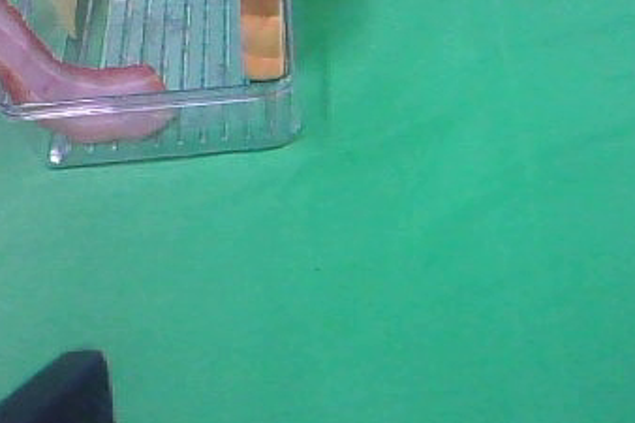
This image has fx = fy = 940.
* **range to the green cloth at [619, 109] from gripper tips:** 37 cm.
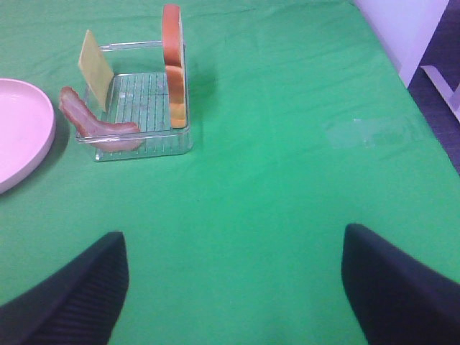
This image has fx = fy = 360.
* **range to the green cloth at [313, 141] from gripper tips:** 37 cm.
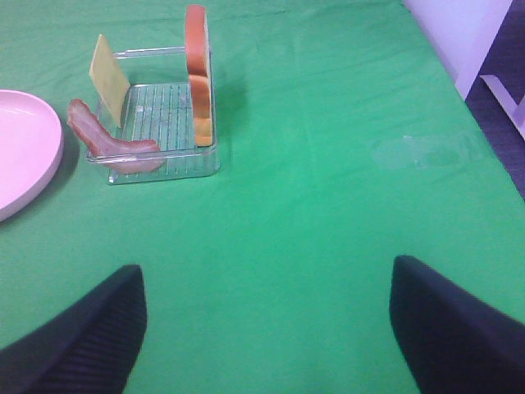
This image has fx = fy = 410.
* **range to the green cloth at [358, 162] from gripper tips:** 37 cm.
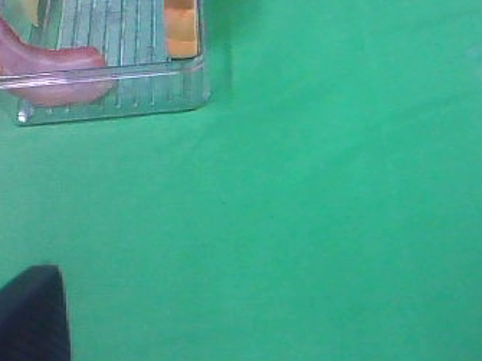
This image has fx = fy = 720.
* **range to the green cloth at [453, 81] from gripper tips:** 37 cm.
